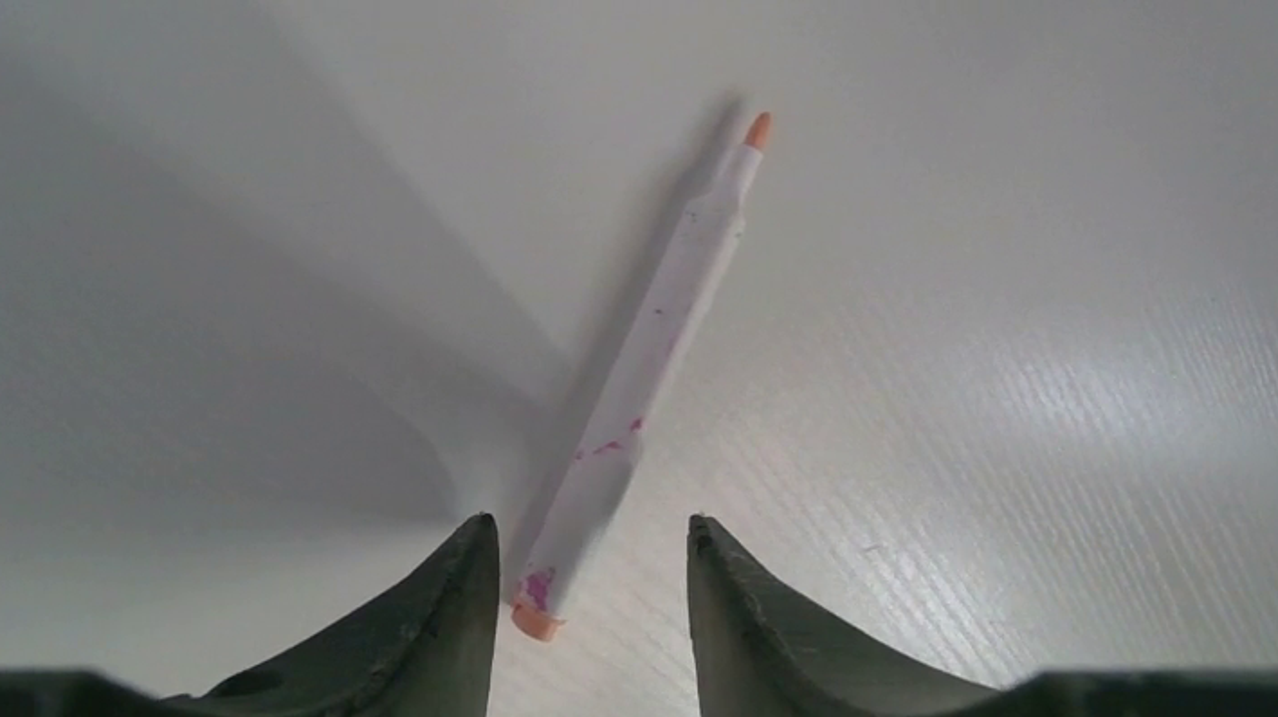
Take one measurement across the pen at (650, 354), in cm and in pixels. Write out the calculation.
Real span ≈ 11.3 cm
Edge pixels: (525, 631), (757, 118)
Span in pixels = √((757 − 525)² + (631 − 118)²) = 563 px
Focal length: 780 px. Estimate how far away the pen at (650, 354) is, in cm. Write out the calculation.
Depth = focal length × real span ÷ span in pixels = 780 × 11.3 ÷ 563 = 15.7 cm
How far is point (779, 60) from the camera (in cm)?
14.8
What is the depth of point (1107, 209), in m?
0.188
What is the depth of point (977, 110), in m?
0.167
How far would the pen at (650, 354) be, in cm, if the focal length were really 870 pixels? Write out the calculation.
Depth = focal length × real span ÷ span in pixels = 870 × 11.3 ÷ 563 = 17.5 cm
